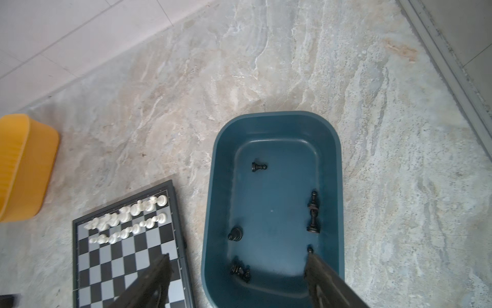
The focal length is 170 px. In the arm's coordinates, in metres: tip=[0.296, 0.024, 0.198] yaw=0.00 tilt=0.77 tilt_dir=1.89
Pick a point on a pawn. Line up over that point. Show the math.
Pawn: pixel (259, 166)
Spot straight below the gripper: (270, 231)
Error right in the picture ≈ -0.013 m
Error up in the picture ≈ 0.095 m
Picture right, in the arm's axes = (cos(yaw), sin(yaw)) = (cos(0.00), sin(0.00)) = (1.000, 0.000)
Picture up, in the arm's axes = (-sin(yaw), cos(yaw)) = (0.000, 1.000)
Move = error right × picture right + error up × picture up = -0.013 × (1.000, 0.000) + 0.095 × (0.000, 1.000) = (-0.013, 0.095) m
Target = tip + move = (0.296, 0.024) + (-0.013, 0.095) = (0.283, 0.119) m
Distance to move = √((-0.013)² + 0.095²) = 0.096 m
Lined up already (within 0.02 m)? 0.096 ≥ 0.02, so no
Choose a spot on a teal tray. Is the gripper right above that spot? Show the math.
Teal tray: pixel (277, 115)
Spot straight below the gripper: (270, 231)
Error right in the picture ≈ 0.024 m
Error up in the picture ≈ 0.145 m
Picture right, in the arm's axes = (cos(yaw), sin(yaw)) = (cos(0.00), sin(0.00)) = (1.000, 0.000)
Picture up, in the arm's axes = (-sin(yaw), cos(yaw)) = (0.000, 1.000)
Move = error right × picture right + error up × picture up = 0.024 × (1.000, 0.000) + 0.145 × (0.000, 1.000) = (0.024, 0.145) m
Target = tip + move = (0.296, 0.024) + (0.024, 0.145) = (0.320, 0.169) m
Distance to move = √(0.024² + 0.145²) = 0.147 m
Lined up (within 0.02 m)? 0.147 ≥ 0.02, so no
